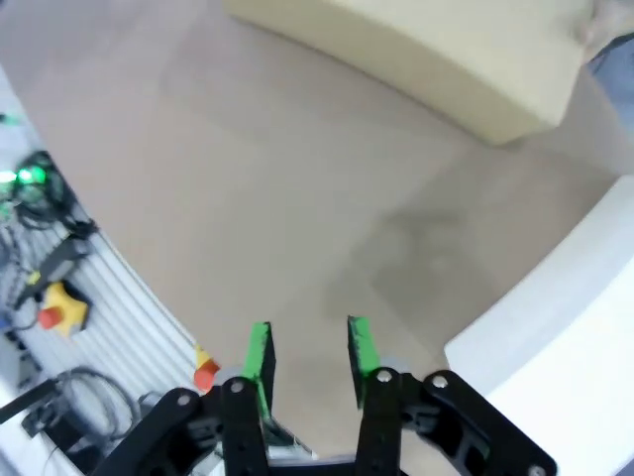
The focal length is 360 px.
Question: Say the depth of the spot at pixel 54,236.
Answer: 22.0 inches

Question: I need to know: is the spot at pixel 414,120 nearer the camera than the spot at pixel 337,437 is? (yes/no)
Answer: yes

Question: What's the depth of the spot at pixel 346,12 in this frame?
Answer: 9.0 inches

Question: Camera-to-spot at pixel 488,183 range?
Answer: 13.7 inches

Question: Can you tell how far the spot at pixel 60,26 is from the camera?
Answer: 14.5 inches

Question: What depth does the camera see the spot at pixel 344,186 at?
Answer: 14.4 inches

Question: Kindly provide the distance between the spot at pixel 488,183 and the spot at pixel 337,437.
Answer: 14.1 inches

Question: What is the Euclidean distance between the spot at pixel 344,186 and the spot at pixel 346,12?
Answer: 7.1 inches

